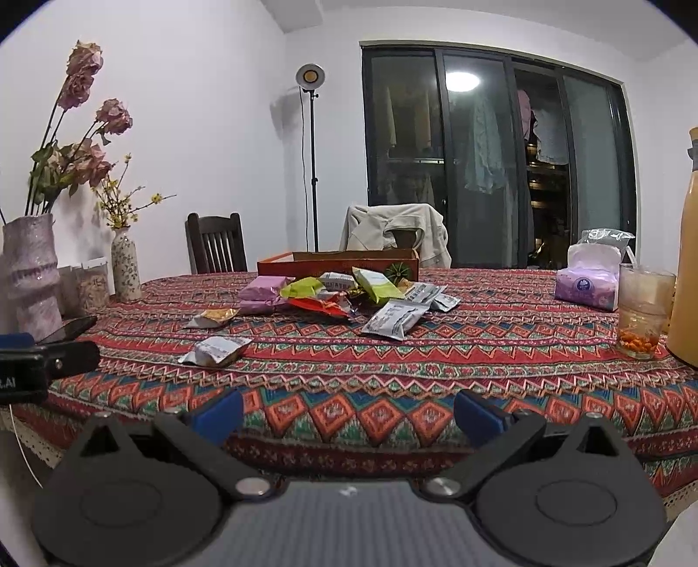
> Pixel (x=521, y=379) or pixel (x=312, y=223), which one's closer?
Pixel (x=521, y=379)
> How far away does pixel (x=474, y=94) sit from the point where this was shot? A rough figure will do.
196 centimetres
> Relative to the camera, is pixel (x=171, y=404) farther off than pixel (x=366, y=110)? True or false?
False
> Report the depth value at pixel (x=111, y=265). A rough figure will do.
73 centimetres
